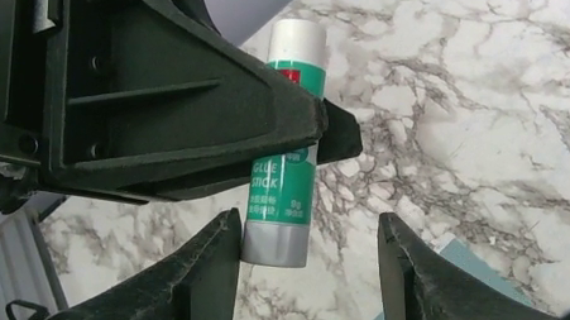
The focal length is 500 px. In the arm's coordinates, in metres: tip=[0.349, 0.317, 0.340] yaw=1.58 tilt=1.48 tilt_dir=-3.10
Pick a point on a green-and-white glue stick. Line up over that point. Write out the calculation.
Green-and-white glue stick: at (282, 181)
Where the gripper would land: (313, 224)
Offset right in the picture ~ -0.003 m
Offset up in the picture ~ 0.006 m
Picture right, in the arm's axes = (cos(yaw), sin(yaw)) = (cos(1.58), sin(1.58)) = (-0.009, 1.000)
Picture up, in the arm's axes = (-sin(yaw), cos(yaw)) = (-1.000, -0.009)
Move = offset right * picture right + offset up * picture up = -0.003 * (-0.009, 1.000) + 0.006 * (-1.000, -0.009) = (-0.006, -0.003) m
New position = tip + move = (0.349, 0.317) + (-0.006, -0.003) = (0.343, 0.314) m
Length of the move = sqrt((-0.006)**2 + (-0.003)**2) = 0.007 m
Already lined up (within 0.02 m)? 0.007 < 0.02, so yes
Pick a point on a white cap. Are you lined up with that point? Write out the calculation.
White cap: at (298, 41)
Where the gripper would land: (313, 224)
Offset right in the picture ~ 0.007 m (measured parallel to the ground, though from here the point appears left of the landing spot)
Offset up in the picture ~ 0.043 m
Picture right, in the arm's axes = (cos(yaw), sin(yaw)) = (cos(1.58), sin(1.58)) = (-0.009, 1.000)
Picture up, in the arm's axes = (-sin(yaw), cos(yaw)) = (-1.000, -0.009)
Move = offset right * picture right + offset up * picture up = 0.007 * (-0.009, 1.000) + 0.043 * (-1.000, -0.009) = (-0.043, 0.007) m
New position = tip + move = (0.349, 0.317) + (-0.043, 0.007) = (0.306, 0.324) m
Length of the move = sqrt((-0.043)**2 + 0.007**2) = 0.044 m
Lined up (within 0.02 m)? 0.044 >= 0.02, so no
